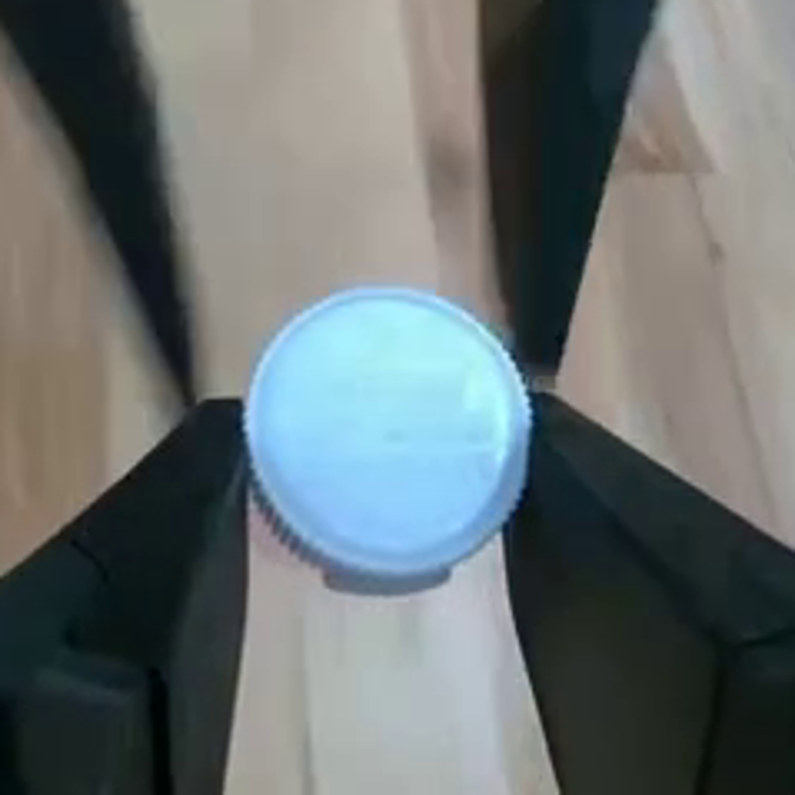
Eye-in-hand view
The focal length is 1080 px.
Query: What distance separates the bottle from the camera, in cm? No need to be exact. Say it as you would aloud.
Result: ten centimetres
